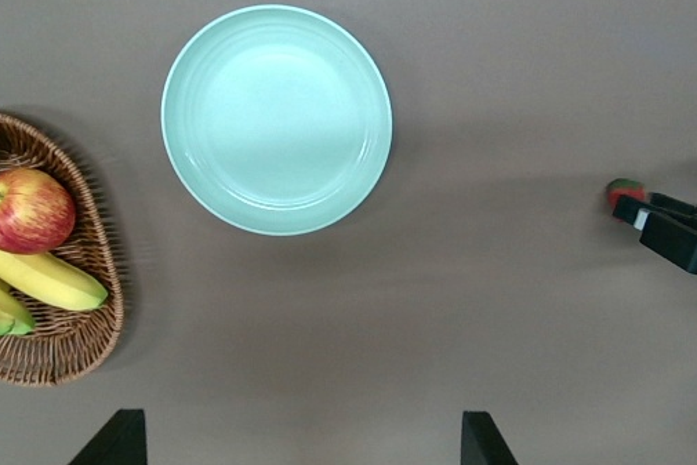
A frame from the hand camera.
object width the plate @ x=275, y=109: 19.7 cm.
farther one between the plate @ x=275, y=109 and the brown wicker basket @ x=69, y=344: The brown wicker basket.
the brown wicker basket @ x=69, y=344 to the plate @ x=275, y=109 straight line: 32.3 cm.
